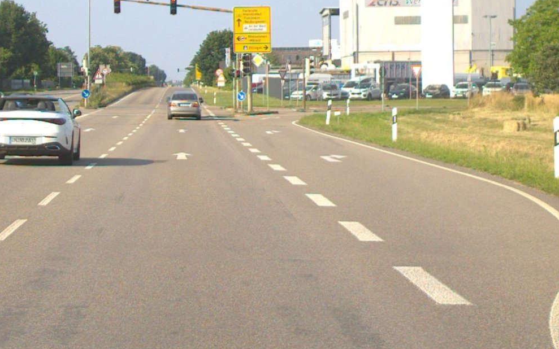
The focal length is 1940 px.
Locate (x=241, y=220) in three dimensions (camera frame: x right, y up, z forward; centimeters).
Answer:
(-44, -53, 2257)

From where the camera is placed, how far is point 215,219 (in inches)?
887

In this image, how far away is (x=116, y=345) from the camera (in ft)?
37.6

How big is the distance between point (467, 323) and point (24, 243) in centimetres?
683

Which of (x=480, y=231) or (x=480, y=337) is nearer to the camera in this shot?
(x=480, y=337)

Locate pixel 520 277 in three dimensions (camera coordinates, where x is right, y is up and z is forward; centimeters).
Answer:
(201, -85, 1626)

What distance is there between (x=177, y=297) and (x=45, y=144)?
2306 centimetres

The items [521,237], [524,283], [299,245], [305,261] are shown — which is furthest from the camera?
[521,237]

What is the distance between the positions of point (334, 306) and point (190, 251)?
14.9 ft

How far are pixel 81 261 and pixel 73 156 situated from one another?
20.7m

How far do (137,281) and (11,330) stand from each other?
326cm

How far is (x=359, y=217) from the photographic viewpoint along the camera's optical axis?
2353 centimetres

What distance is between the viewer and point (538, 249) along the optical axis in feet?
62.5

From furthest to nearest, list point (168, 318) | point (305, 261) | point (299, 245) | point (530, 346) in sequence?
point (299, 245) > point (305, 261) > point (168, 318) > point (530, 346)

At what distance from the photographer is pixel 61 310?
43.2 ft

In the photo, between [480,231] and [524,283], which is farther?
[480,231]

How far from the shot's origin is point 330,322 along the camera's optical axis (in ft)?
42.0

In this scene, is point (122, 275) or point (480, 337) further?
point (122, 275)

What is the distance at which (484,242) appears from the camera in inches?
780

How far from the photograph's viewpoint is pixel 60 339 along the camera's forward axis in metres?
11.7

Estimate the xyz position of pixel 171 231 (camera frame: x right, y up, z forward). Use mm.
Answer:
(-1140, -598, 20416)

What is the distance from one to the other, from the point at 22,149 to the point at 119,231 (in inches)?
660

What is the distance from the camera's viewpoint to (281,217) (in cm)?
2343
